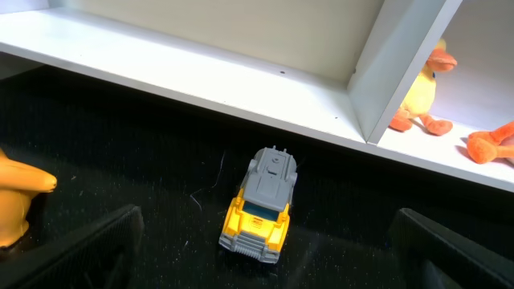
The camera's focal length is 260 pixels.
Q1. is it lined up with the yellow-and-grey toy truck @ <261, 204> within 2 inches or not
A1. no

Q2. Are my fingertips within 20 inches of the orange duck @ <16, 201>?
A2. yes

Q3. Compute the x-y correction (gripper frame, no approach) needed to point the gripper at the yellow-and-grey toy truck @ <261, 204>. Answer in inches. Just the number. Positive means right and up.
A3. [0.1, -2.7]

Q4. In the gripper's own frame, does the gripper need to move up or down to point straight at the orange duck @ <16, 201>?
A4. down

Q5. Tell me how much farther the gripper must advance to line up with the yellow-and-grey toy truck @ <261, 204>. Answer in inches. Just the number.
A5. 4.1

